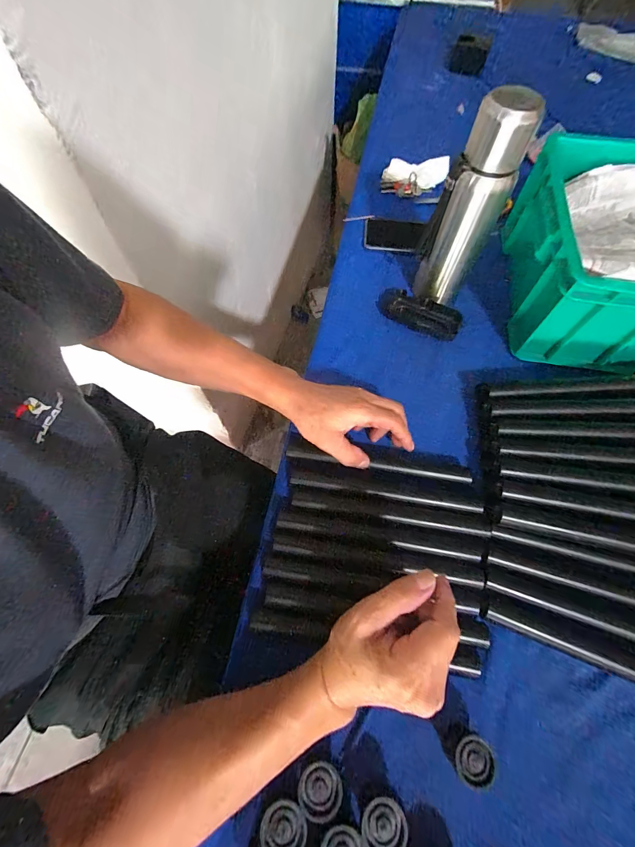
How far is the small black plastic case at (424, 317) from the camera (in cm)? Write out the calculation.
Edge pixels: (378, 299), (459, 329)
Actual size: about 13.0 cm
Apparent size = sqrt((459 - 378)^2 + (329 - 299)^2) = 86 px
Focal length: about 340 px
Depth = focal length * actual size / apparent size = 340 * 13.0 / 86 = 51.4 cm
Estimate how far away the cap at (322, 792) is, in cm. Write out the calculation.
Edge pixels: (320, 760), (321, 825)
Actual size: about 5.1 cm
Apparent size = sqrt((321 - 320)^2 + (825 - 760)^2) = 65 px
Depth = focal length * actual size / apparent size = 340 * 5.1 / 65 = 26.7 cm
